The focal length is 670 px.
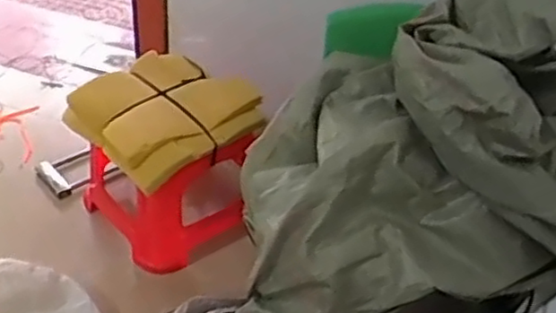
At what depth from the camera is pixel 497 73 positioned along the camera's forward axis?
974 mm

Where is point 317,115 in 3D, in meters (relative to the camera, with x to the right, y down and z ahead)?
(0.063, -0.065, 1.087)

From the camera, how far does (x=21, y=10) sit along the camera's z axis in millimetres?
2261

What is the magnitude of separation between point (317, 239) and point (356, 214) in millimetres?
70

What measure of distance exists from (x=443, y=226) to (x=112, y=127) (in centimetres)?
60.4

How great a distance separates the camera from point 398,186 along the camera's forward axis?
1.03 metres

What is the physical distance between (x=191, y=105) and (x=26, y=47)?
1035 millimetres

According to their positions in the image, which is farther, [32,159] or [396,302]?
[32,159]

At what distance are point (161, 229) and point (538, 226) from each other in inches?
26.06

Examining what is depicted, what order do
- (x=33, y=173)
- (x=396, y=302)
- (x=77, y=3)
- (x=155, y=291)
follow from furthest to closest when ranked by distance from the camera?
(x=77, y=3)
(x=33, y=173)
(x=155, y=291)
(x=396, y=302)

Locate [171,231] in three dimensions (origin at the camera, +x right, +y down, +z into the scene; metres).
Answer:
(-0.202, 0.143, 1.265)

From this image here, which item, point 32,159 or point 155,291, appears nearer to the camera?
point 155,291

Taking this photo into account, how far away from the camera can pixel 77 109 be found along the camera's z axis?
1255 millimetres

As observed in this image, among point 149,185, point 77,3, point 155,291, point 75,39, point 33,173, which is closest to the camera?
point 149,185

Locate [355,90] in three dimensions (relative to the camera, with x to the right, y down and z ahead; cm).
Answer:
(12.6, -10.8, 111.3)

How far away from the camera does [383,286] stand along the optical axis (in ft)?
3.30

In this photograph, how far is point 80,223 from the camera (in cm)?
137.9

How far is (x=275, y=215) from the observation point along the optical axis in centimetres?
100.1

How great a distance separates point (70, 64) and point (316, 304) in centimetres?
124.6

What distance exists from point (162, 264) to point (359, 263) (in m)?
0.45

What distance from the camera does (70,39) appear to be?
2072 millimetres

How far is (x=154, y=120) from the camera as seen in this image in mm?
1237

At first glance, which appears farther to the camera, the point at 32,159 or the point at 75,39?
the point at 75,39
